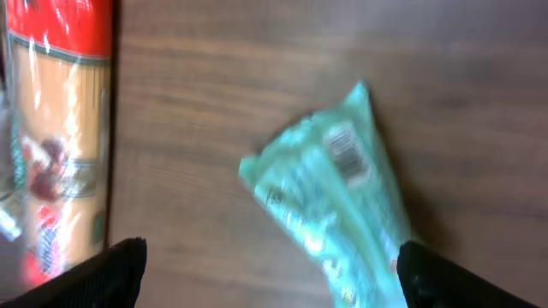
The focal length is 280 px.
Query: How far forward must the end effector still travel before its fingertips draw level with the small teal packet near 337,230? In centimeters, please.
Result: 4.8 centimeters
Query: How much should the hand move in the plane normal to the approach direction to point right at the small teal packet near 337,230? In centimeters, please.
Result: right 3.6 centimeters and down 2.9 centimeters
